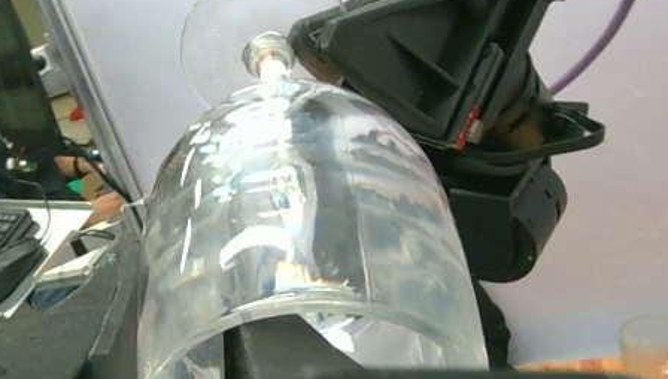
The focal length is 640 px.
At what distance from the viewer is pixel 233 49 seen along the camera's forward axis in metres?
0.256

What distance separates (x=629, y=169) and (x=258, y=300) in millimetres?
824

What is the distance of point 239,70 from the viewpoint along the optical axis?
0.259 meters

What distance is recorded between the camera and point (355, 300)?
0.101 meters

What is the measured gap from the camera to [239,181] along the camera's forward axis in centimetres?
11.9

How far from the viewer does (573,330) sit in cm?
95.0

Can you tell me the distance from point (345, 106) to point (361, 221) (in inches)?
1.50

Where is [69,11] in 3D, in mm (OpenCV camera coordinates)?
(-362, -245, 825)

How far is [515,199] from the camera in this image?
0.382 meters

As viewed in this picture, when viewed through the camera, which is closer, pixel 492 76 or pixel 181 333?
pixel 181 333

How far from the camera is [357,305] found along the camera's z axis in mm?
101

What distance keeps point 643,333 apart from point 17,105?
779 mm

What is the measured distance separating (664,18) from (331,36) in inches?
25.41

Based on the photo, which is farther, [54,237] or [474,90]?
[54,237]

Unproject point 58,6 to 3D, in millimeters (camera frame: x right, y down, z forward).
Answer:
(-372, -249, 813)

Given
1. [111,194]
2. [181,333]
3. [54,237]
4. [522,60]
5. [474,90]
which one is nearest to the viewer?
[181,333]

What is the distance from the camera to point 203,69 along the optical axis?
25.8 centimetres

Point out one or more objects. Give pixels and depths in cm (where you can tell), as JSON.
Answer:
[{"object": "wall", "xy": [111, 5], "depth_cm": 81.5}, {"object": "wine glass", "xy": [306, 212]}]
